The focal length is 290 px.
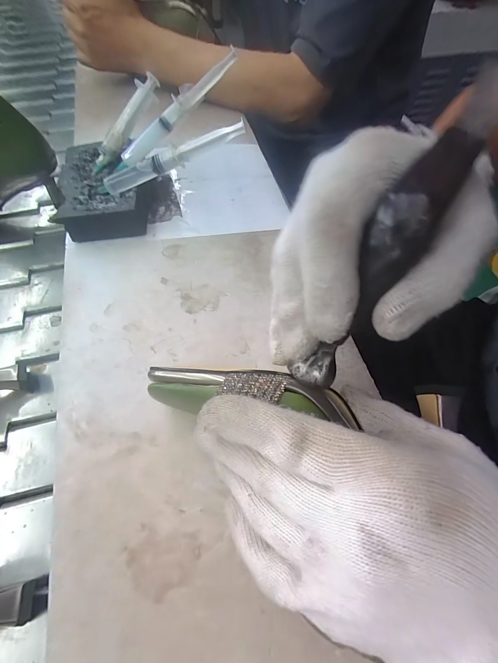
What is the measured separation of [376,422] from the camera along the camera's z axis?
6.26 inches

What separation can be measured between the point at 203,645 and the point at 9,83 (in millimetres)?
979

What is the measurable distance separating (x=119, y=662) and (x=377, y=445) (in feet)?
0.623

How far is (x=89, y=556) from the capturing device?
18.4 centimetres

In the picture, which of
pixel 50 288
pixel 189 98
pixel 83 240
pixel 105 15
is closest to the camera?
pixel 189 98

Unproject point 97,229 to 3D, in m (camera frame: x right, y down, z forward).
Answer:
(-0.156, -0.104, 0.301)

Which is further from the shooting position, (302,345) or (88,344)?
(88,344)

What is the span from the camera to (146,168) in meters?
0.288

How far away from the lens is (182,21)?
0.488 metres

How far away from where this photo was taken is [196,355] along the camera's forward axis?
0.253 m

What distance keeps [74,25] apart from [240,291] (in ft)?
1.602

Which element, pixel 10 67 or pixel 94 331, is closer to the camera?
pixel 94 331

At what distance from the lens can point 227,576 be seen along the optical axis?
0.182 meters

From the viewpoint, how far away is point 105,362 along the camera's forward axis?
0.809 feet

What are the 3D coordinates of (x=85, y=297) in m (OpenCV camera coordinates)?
(-0.156, -0.032, 0.279)

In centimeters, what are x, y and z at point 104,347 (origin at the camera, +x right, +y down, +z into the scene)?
(-12.5, 1.4, 25.4)

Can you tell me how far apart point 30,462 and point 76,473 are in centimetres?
8.8

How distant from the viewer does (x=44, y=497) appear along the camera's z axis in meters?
0.246

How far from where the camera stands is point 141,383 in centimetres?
23.9

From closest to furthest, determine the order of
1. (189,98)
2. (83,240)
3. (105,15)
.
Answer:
(189,98) → (83,240) → (105,15)

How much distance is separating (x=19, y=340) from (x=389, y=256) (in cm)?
36.4

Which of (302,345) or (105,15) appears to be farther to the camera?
(105,15)

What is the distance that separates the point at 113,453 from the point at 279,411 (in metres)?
0.145
